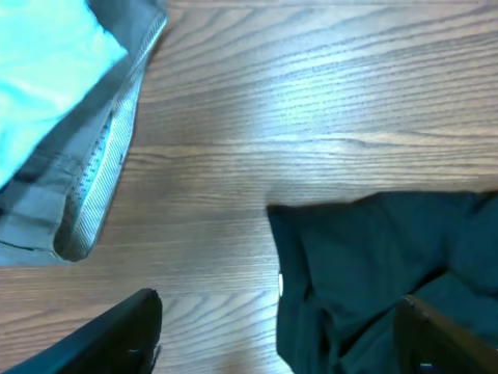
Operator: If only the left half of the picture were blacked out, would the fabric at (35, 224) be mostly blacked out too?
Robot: Yes.
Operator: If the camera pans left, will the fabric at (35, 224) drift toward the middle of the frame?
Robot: Yes.
